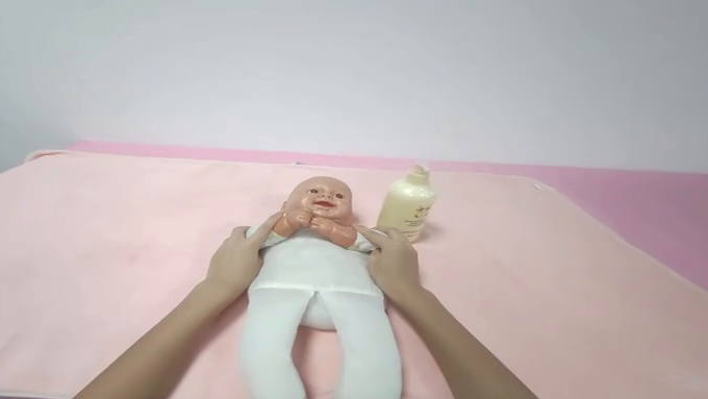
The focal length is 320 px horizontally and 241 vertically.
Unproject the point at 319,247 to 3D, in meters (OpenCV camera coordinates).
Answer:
(-0.046, 0.085, 0.422)

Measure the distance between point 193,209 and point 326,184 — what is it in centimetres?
27.9

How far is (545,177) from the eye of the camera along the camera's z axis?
36.51 inches

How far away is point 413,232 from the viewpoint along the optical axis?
54.2 cm

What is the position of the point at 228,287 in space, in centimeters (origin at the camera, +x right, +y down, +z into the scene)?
(-14.6, 13.6, 35.0)

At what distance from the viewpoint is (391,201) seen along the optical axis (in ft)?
1.724

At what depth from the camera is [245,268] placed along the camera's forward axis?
0.381 meters

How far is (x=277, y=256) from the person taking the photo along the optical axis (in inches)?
16.19

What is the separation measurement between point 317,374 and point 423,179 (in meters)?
0.358

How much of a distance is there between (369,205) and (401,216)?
0.141 metres

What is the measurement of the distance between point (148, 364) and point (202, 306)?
86 millimetres

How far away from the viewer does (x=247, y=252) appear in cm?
39.7

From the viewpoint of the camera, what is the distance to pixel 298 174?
2.466ft

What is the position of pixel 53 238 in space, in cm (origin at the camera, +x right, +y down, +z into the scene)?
(-49.3, 8.2, 45.7)

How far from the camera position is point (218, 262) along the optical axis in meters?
0.382

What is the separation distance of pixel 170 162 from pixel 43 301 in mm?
514

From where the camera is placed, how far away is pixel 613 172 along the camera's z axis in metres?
0.985

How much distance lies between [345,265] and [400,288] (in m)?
0.075
